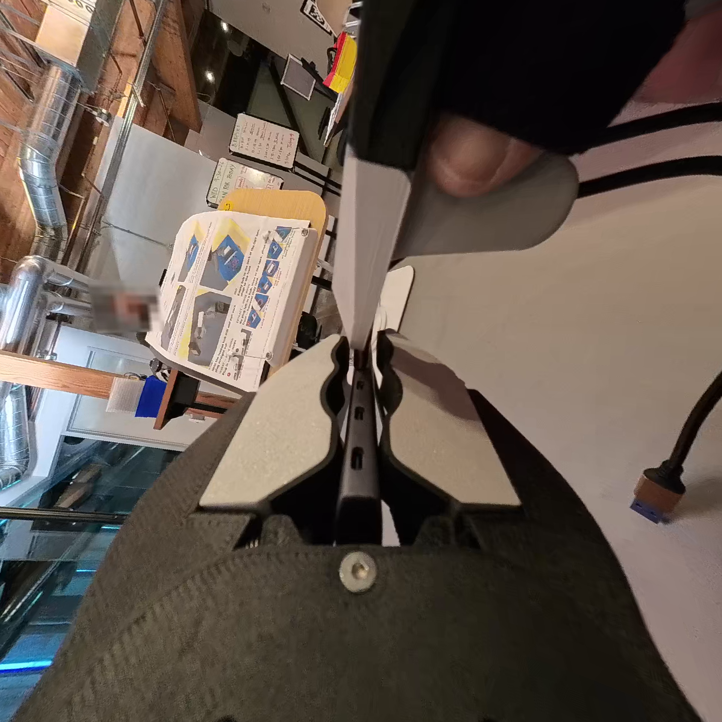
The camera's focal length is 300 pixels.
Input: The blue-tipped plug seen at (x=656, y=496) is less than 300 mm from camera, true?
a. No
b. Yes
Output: b
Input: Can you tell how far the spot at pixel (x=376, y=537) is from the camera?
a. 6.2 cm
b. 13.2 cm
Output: a
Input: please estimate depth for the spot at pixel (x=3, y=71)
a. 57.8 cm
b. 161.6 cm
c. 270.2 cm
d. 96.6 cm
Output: c
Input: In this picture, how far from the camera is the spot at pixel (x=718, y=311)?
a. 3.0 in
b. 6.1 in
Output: b
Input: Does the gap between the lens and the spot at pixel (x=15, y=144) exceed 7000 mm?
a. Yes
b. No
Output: b
